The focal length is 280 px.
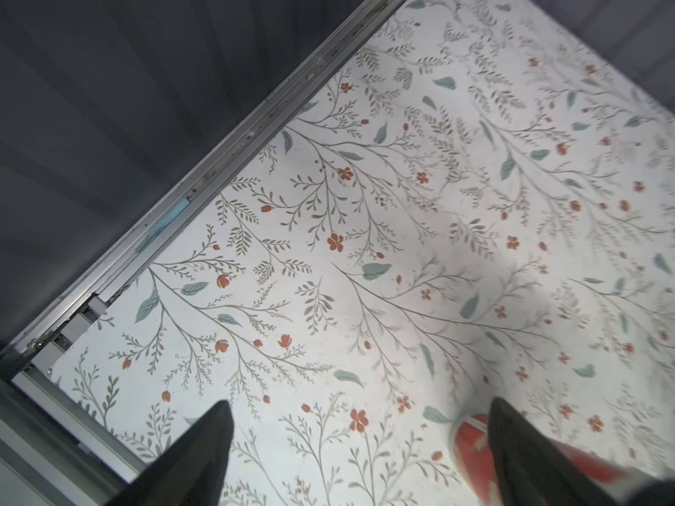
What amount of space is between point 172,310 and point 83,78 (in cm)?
18.0

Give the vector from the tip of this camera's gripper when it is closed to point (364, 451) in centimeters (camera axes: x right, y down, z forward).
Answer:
(1.9, 12.2, 16.8)

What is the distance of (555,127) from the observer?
14.18 inches

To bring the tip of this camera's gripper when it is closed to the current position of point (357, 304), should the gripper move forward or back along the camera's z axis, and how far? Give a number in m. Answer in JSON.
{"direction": "forward", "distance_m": 0.197}

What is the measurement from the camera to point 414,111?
0.347 meters

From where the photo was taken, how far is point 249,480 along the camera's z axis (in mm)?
252

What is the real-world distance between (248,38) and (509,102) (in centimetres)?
32.7

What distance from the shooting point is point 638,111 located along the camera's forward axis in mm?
379

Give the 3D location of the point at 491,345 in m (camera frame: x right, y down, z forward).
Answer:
(0.166, 0.092, 0.293)

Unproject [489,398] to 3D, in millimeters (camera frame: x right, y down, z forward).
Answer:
(156, 140, 281)

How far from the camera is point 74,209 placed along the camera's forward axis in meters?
0.272

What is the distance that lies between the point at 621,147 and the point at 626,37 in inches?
5.89

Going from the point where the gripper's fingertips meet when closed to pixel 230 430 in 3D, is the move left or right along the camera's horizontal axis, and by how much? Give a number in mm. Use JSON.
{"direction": "left", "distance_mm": 42}

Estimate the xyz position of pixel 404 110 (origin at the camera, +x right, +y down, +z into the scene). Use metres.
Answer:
(0.084, -0.165, 0.346)

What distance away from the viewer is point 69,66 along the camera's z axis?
7.95 inches

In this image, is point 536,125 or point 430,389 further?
point 536,125

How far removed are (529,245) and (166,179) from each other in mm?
416

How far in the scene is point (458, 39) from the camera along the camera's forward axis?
37.7 centimetres

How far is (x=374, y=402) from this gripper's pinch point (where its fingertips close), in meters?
0.199

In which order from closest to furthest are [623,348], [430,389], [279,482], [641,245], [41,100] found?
[41,100], [279,482], [430,389], [623,348], [641,245]

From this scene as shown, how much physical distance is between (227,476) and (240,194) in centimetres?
24.5

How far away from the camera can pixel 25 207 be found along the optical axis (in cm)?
24.0

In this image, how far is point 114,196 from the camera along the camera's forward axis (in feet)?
0.957

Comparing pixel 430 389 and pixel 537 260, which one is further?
pixel 537 260

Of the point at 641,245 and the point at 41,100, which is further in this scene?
the point at 641,245

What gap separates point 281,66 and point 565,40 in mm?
413

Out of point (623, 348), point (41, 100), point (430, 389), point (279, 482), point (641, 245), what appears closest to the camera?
point (41, 100)
